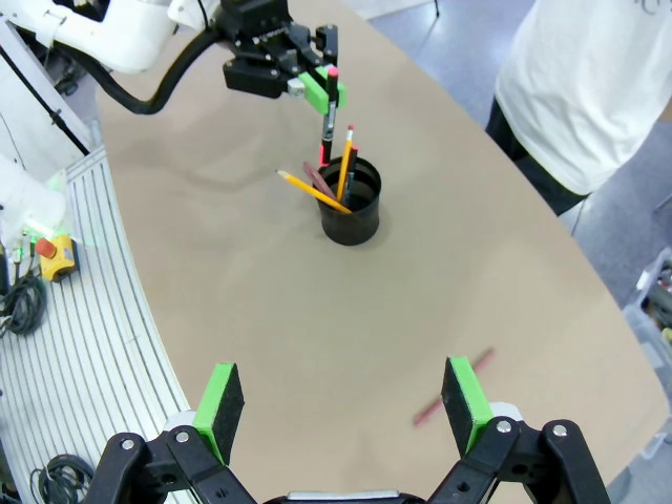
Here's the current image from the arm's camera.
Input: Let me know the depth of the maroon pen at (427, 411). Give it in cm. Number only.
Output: 44
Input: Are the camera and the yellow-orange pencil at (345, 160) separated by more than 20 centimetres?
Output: yes
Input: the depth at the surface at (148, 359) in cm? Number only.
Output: 63
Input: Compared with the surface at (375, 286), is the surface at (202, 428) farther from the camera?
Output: no
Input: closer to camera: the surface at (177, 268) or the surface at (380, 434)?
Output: surface at (380, 434)
